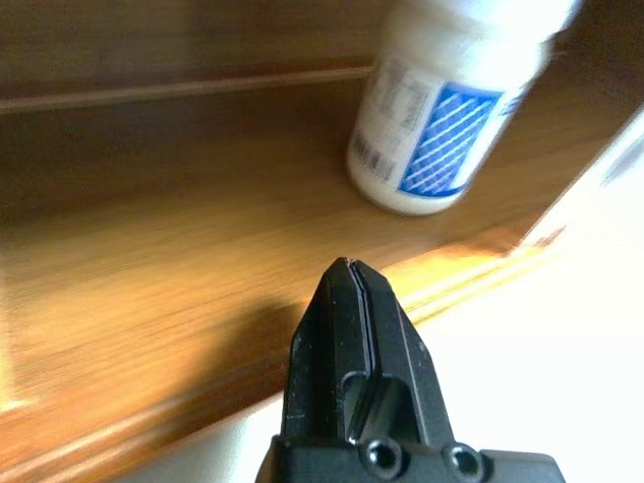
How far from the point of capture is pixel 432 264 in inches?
5.80

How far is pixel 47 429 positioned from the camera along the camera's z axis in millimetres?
91

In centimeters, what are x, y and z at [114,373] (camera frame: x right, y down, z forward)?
(-5.3, 3.4, 10.2)

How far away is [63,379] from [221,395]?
4.0cm

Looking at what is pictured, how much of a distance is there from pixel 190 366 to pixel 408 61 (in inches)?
4.43

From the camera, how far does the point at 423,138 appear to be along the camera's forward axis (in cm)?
14.3

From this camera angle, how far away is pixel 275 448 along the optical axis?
5.7 cm

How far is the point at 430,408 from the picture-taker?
6.6cm

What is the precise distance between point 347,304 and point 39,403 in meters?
0.079

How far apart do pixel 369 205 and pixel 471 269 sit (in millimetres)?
45

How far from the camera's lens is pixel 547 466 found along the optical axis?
6.1 centimetres

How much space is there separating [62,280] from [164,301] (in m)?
0.032

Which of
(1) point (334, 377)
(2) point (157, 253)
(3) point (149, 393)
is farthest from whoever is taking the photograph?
(2) point (157, 253)

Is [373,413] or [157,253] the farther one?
[157,253]

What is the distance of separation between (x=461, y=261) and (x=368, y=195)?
0.043 m

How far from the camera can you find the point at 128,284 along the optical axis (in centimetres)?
12.0

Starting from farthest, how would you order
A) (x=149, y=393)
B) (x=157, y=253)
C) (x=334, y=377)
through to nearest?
(x=157, y=253), (x=149, y=393), (x=334, y=377)

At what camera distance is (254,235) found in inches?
5.50

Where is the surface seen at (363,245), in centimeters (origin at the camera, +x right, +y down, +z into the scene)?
(1.5, 0.1, 14.0)

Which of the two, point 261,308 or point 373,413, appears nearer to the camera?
point 373,413

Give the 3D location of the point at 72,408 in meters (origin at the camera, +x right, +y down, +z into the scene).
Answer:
(-0.060, 0.040, 0.095)

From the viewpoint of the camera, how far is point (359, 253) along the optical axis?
0.451ft

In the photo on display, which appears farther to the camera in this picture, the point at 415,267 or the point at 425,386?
the point at 415,267
